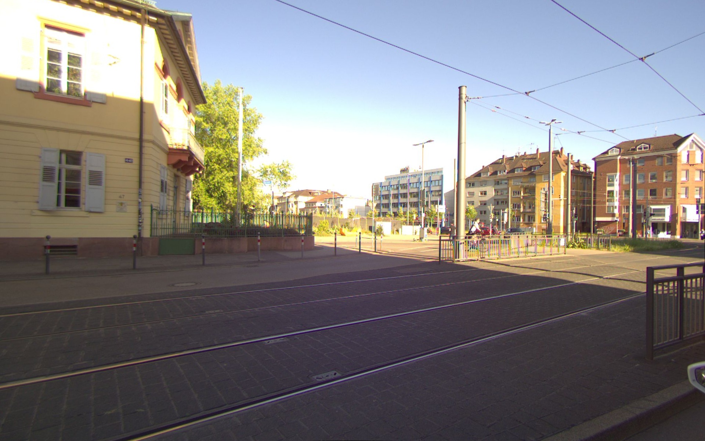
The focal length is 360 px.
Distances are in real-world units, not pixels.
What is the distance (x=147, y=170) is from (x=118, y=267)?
4705 millimetres

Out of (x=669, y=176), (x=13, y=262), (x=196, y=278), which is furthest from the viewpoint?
(x=669, y=176)

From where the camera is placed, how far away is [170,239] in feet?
47.5

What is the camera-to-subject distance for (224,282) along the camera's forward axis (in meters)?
8.38

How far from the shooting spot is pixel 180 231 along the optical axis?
57.9 feet

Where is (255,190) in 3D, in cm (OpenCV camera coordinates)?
(-1679, -521, 6088)

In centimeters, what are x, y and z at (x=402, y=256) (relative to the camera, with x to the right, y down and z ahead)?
(196, 132, 1485)

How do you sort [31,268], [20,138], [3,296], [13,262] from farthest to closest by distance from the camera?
[20,138]
[13,262]
[31,268]
[3,296]

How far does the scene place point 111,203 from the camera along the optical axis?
1331cm

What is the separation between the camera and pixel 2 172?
462 inches

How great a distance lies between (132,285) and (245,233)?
9.03 meters

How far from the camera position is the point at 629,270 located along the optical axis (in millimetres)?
11289

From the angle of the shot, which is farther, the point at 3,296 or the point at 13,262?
the point at 13,262

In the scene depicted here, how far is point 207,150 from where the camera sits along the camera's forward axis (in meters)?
50.2

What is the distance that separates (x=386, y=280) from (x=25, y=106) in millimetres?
13167

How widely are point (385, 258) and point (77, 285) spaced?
9.89 metres

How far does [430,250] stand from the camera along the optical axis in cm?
1844

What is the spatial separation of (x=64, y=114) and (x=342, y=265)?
1086cm

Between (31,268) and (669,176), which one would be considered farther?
(669,176)

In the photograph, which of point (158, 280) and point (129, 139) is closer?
point (158, 280)

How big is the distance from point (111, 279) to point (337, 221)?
45.5 metres

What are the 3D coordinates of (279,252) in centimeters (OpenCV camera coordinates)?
(-328, 120, 1555)

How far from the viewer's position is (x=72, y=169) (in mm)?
15869
